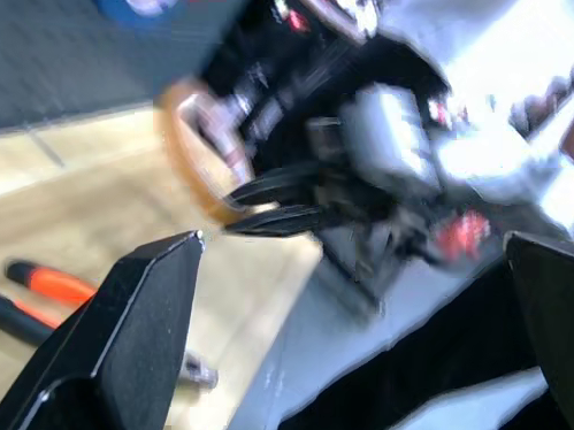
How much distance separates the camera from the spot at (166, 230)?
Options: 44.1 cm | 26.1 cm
44.1 cm
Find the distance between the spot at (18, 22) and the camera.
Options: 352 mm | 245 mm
352 mm
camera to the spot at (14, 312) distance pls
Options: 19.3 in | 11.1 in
11.1 in
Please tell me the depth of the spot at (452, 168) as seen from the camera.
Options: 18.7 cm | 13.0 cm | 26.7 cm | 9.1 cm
26.7 cm
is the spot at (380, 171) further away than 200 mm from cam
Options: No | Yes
Yes
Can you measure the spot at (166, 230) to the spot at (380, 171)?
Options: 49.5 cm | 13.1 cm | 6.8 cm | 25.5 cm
25.5 cm
